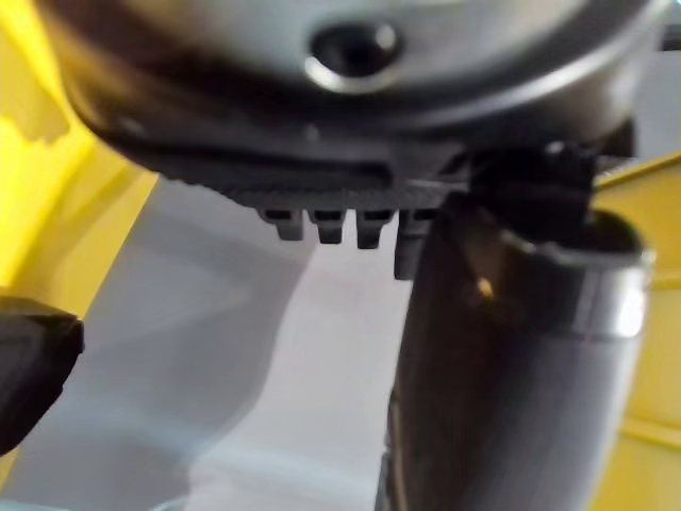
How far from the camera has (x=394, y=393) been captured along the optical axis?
72 millimetres

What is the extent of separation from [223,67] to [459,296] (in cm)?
4.8

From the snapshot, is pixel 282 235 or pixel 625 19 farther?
pixel 282 235

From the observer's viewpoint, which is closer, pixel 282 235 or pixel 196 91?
pixel 196 91

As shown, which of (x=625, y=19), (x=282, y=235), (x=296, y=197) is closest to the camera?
(x=625, y=19)

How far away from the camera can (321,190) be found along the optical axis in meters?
0.061

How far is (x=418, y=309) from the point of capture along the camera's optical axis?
2.42 inches

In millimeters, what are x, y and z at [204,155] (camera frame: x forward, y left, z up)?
(54, 25, 20)

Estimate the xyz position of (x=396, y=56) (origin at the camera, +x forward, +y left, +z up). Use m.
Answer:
(0.043, -0.006, 0.029)

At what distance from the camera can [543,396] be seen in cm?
4.5

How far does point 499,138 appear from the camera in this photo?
0.161ft

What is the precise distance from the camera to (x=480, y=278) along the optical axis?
49 millimetres

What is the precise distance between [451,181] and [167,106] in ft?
0.152

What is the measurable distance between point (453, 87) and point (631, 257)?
0.032 meters

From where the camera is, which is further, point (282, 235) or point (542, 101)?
point (282, 235)

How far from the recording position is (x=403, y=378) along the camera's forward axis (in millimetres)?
66

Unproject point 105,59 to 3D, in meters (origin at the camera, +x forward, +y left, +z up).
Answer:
(0.044, 0.035, 0.030)

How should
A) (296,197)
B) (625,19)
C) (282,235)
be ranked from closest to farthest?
(625,19), (296,197), (282,235)

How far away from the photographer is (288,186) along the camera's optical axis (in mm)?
60

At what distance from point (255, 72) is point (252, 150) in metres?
0.011

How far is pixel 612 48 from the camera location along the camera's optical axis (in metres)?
0.041

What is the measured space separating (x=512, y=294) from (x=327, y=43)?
0.043 meters

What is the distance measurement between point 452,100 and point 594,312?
3.4 centimetres
